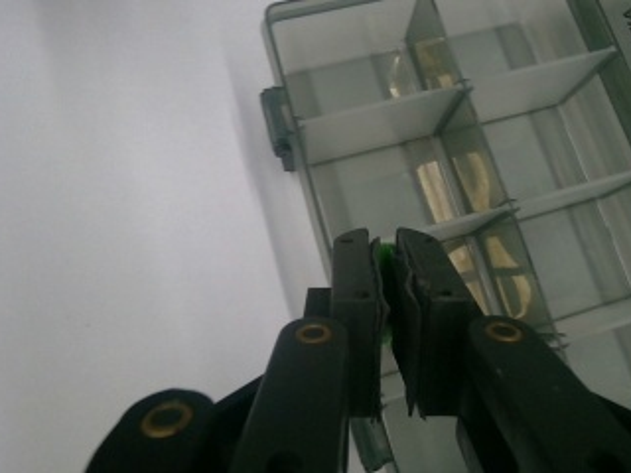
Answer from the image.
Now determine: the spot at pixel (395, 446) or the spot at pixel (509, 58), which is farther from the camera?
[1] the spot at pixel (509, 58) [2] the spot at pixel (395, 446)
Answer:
1
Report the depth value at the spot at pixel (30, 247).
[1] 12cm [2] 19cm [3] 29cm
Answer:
2
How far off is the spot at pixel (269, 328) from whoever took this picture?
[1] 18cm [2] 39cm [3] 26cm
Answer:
1
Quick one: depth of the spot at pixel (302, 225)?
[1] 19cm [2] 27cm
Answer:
1
